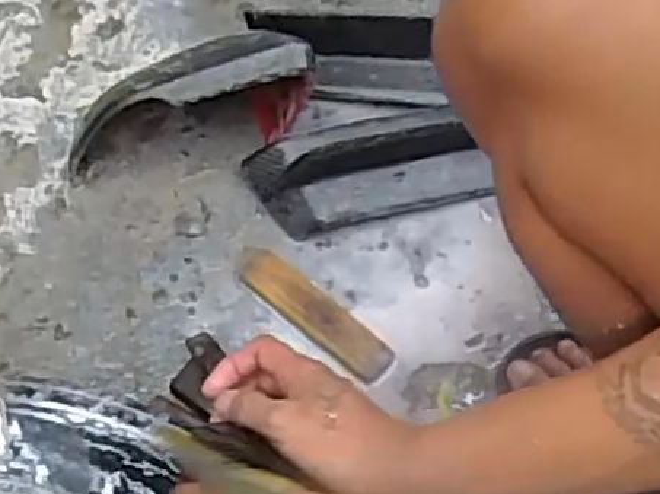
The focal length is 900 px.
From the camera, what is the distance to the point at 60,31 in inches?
37.85

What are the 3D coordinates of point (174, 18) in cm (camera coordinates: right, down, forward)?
(-16.4, -23.9, 96.3)

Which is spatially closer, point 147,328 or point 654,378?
point 654,378

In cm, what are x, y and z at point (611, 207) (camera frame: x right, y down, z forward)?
(12.0, -1.6, 38.9)

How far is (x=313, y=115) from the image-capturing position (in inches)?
35.42

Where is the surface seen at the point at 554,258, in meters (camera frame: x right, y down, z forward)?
(0.109, 0.006, 0.440)

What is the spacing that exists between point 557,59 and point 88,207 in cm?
58.1

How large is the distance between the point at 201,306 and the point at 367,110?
0.855 feet

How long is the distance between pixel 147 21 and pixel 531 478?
2.346ft

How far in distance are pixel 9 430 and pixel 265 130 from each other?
0.449 m

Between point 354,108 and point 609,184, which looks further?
point 354,108

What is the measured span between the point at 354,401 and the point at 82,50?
62.4cm

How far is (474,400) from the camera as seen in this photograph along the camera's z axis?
2.432 feet

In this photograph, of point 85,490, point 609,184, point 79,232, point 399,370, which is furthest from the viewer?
point 79,232

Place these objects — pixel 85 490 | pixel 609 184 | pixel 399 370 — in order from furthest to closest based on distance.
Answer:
pixel 399 370
pixel 85 490
pixel 609 184

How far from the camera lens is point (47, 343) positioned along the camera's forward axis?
0.773 metres

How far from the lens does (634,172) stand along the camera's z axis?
0.378 meters

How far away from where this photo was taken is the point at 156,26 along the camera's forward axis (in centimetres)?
96.4

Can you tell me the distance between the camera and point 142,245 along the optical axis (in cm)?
82.6

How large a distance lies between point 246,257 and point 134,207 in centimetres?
12.0

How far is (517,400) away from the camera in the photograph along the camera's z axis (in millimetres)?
422

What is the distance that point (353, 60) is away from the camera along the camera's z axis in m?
0.892
